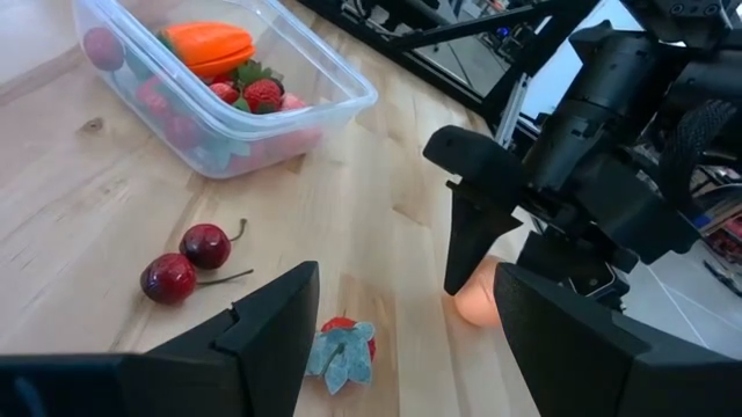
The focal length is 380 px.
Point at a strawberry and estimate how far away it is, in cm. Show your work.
Position in the image: (346, 346)
Edges: (333, 393), (351, 319)
Size in pixels = √((351 − 333)² + (393 − 319)²) = 76 px
Physical size ≈ 3.9 cm
Distance from the camera = focal length × physical size ÷ size in pixels = 380 × 3.9 ÷ 76 = 19.5 cm
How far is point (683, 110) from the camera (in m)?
0.211
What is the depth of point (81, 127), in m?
0.218
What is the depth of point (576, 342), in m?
0.070
